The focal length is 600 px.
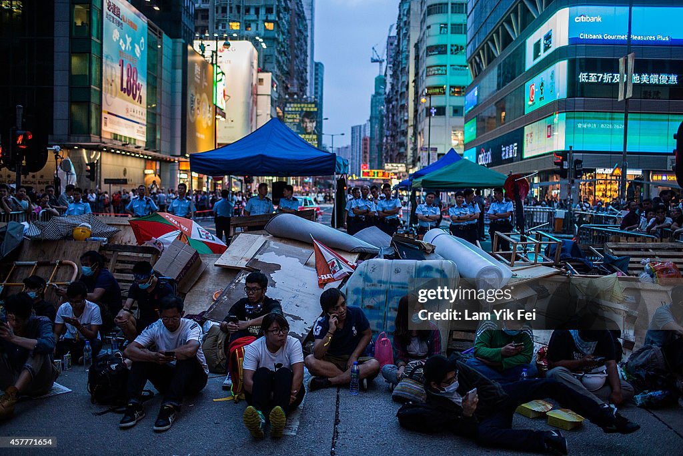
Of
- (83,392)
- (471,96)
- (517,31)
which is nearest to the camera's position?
(83,392)

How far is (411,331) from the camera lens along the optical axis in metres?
6.33

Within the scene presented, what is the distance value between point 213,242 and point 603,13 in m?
41.7

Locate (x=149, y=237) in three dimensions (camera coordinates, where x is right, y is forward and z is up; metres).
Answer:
(-3.54, 11.00, -0.17)

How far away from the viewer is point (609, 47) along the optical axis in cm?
4347

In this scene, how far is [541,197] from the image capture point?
45.8 metres

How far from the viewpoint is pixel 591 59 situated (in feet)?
143

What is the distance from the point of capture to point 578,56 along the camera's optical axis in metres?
43.5

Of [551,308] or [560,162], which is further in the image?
[560,162]

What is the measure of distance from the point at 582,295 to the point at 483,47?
67147 millimetres

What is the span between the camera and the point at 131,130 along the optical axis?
44.7m

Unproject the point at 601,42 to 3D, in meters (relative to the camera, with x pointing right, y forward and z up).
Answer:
(19.01, 43.66, 13.53)

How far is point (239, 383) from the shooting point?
18.8 feet

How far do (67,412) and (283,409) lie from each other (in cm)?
203

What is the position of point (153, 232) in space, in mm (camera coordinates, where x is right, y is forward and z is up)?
(-3497, 11102, -74)

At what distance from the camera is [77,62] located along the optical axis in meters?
38.0

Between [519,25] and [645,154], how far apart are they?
18.5 m

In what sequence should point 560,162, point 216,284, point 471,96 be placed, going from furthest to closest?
point 471,96, point 560,162, point 216,284

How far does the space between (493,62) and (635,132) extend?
78.0 feet

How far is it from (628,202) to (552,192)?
90.6 ft

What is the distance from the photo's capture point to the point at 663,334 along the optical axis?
19.1ft

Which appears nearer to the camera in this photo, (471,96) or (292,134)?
(292,134)

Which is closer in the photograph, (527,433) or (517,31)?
(527,433)
